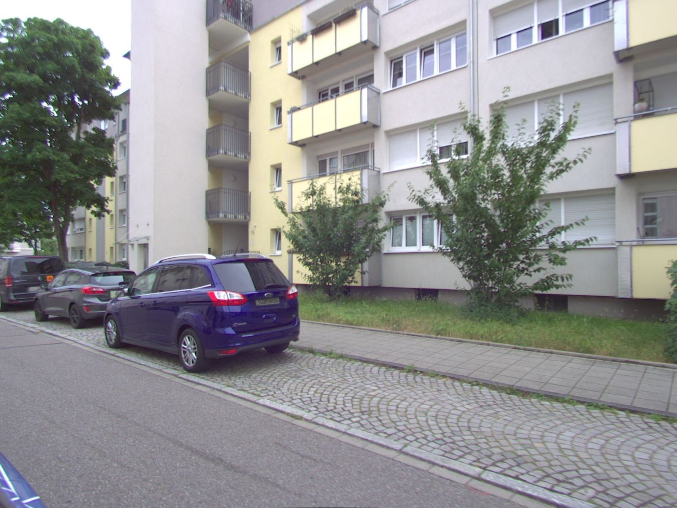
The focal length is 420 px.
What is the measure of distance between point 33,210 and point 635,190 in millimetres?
29084

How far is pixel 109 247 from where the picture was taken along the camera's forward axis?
118ft

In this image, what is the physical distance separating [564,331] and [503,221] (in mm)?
3664

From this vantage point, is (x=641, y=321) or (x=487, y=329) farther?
(x=641, y=321)

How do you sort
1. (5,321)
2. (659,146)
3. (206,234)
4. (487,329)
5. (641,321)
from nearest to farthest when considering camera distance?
1. (487,329)
2. (659,146)
3. (641,321)
4. (5,321)
5. (206,234)

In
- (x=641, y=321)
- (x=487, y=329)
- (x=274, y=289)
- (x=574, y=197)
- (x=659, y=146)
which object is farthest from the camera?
(x=574, y=197)

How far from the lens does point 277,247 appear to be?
18925mm

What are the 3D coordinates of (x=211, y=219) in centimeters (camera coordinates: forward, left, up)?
(1888, 572, 152)

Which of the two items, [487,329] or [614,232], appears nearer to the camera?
[487,329]

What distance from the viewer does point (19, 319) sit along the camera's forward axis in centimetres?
1284

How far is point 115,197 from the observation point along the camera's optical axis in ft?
116

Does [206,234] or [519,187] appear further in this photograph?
[206,234]

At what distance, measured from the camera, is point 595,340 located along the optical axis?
7044 millimetres

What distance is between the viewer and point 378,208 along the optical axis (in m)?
12.6

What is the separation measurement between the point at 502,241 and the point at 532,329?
2331 millimetres

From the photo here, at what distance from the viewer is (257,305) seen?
6.04 m

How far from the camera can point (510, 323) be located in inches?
342

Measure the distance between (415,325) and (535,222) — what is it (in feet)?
11.4

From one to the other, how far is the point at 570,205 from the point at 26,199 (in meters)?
28.6

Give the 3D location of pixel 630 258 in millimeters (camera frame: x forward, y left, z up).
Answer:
(9557, -6523, -101)

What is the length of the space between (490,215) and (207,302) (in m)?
5.82

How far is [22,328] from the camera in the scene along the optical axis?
10.8 m

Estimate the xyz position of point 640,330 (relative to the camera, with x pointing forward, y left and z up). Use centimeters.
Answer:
(824, -582, -143)
